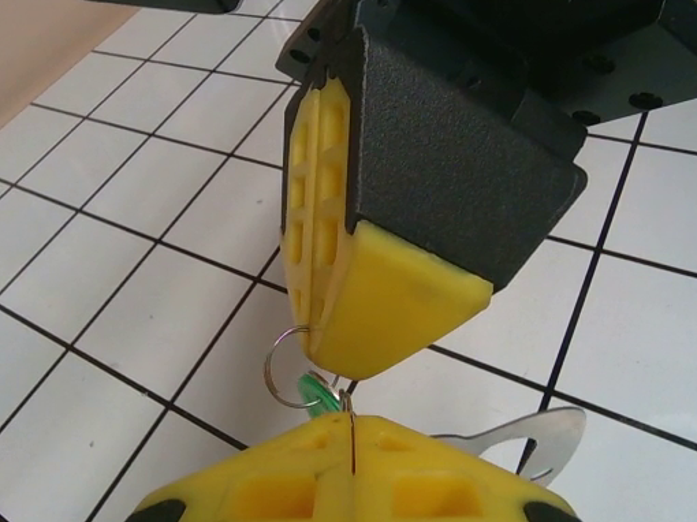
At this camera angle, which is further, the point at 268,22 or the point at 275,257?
the point at 268,22

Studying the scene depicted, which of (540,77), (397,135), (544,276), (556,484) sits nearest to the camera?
(397,135)

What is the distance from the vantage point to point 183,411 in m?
0.330

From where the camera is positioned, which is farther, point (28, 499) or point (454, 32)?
point (28, 499)

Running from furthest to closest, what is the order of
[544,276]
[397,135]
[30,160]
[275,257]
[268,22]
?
1. [268,22]
2. [30,160]
3. [275,257]
4. [544,276]
5. [397,135]

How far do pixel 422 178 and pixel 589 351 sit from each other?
9.41 inches

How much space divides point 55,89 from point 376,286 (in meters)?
0.632

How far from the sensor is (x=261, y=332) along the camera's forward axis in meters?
0.352

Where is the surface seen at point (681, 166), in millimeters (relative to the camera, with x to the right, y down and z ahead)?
(222, -63, 358)

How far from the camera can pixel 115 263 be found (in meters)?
0.417

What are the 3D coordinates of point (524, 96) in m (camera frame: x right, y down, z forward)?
(0.038, -0.036, 0.118)

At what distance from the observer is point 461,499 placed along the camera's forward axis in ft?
0.236

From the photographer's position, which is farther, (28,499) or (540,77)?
(28,499)

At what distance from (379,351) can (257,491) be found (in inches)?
1.98

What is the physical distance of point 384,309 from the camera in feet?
0.360

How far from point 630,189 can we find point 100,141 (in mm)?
464

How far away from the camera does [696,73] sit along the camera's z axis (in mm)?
102

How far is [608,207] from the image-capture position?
351 mm

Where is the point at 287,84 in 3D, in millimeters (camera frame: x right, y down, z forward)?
(-58, -168, 509)

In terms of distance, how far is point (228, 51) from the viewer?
0.568m

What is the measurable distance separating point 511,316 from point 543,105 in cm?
21.9

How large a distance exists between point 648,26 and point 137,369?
0.343 m

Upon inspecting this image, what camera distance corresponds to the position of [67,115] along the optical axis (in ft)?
1.846
